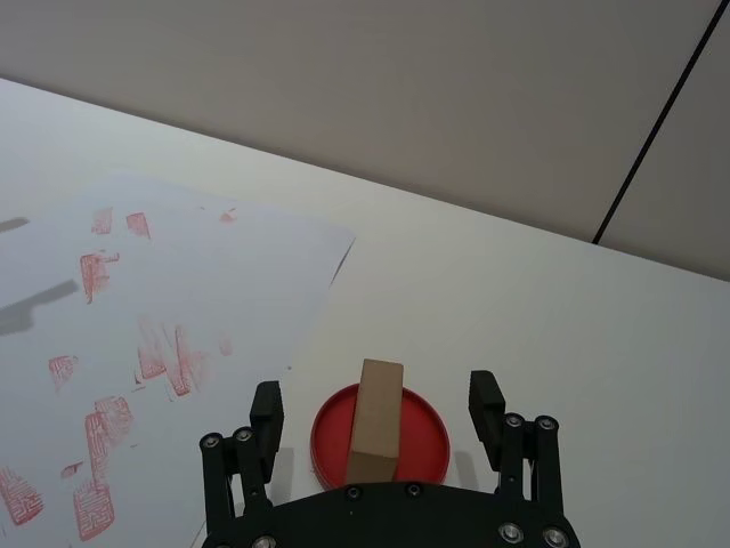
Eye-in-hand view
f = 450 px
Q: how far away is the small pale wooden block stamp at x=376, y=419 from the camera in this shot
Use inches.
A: 7.0
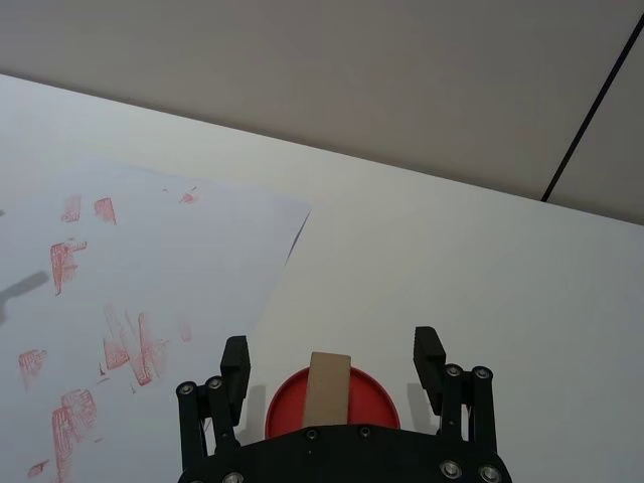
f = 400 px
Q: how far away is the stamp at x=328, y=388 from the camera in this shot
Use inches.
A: 6.6
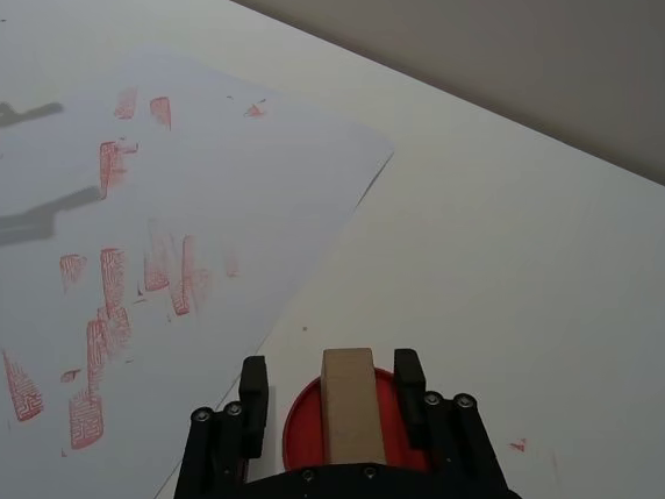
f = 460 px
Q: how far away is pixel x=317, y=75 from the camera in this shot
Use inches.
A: 12.9
